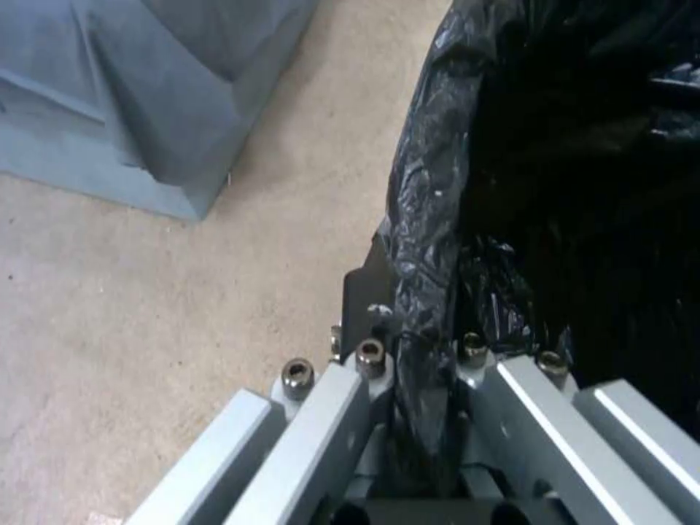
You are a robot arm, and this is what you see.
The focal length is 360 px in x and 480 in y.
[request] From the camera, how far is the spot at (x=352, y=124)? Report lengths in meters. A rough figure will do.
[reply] The estimated depth of the spot at (x=352, y=124) from the camera is 0.63 m.
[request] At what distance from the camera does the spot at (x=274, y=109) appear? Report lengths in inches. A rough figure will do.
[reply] Looking through the camera, the spot at (x=274, y=109) is about 27 in away.
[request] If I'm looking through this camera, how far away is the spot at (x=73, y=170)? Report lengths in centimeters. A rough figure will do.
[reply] Along the camera's viewing axis, the spot at (x=73, y=170) is 60 cm out.
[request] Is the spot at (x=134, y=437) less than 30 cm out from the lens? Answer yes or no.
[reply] no
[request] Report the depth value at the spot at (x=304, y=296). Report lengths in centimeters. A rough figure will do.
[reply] Measured from the camera, the spot at (x=304, y=296) is 50 cm away.
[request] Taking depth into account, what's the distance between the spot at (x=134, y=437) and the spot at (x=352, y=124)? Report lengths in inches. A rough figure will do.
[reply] Straight-line distance, the spot at (x=134, y=437) to the spot at (x=352, y=124): 19 in.
